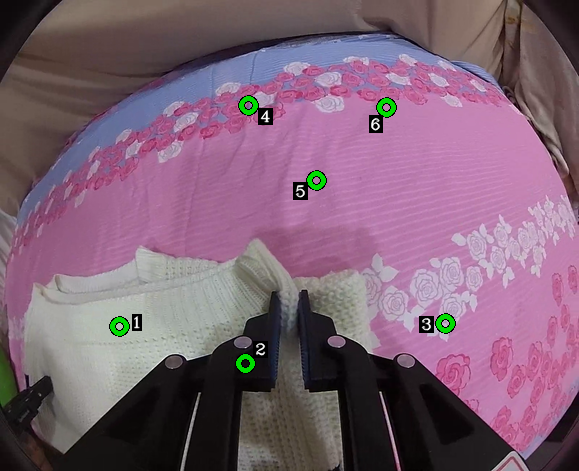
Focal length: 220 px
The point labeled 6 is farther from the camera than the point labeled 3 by 79 mm.
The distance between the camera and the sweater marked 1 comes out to 128 mm.
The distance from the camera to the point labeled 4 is 231 mm.
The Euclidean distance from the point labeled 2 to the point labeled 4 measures 268 mm.
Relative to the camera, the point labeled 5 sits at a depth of 179 mm.
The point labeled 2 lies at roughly 70 mm from the camera.
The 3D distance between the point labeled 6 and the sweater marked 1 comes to 337 mm.
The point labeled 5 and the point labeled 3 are 151 mm apart.
